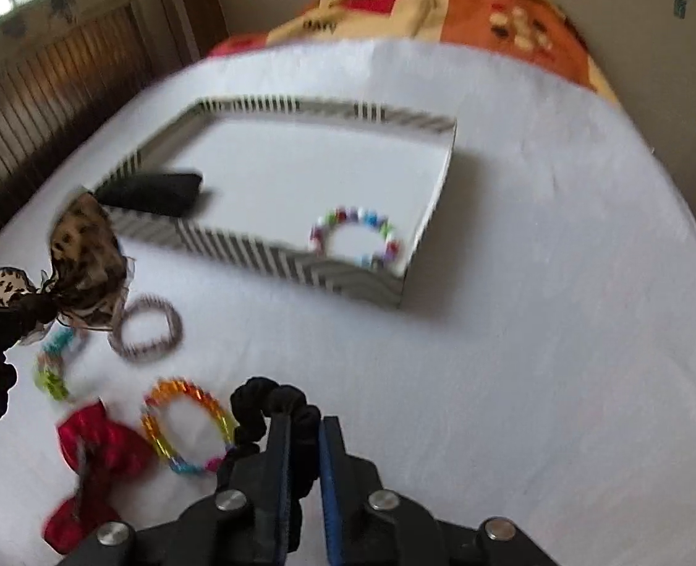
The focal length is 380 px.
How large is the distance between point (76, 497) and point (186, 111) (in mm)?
441

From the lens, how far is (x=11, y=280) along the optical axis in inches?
6.40

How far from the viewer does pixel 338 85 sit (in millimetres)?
427

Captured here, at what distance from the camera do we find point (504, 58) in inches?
16.00

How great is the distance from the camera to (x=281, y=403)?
0.393ft

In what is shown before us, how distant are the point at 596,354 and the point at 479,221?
0.476ft

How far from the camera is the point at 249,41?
0.509 m

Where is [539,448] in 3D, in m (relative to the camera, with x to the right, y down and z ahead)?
(0.117, 0.093, 0.189)

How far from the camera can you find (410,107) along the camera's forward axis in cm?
40.4

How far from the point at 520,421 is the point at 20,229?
1.907 ft

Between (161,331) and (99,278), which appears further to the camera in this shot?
(161,331)

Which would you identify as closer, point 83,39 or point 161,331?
point 161,331

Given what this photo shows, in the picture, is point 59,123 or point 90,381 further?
point 59,123

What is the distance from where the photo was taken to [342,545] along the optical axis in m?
0.059

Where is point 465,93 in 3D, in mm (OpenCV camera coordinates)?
(145, -229, 401)

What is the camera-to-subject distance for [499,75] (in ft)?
1.314

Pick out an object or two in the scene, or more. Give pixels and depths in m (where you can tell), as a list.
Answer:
- black scrunchie [266, 401]: 0.122 m
- multicolour bead bracelet [356, 237]

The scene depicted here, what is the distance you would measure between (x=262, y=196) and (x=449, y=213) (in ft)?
0.549
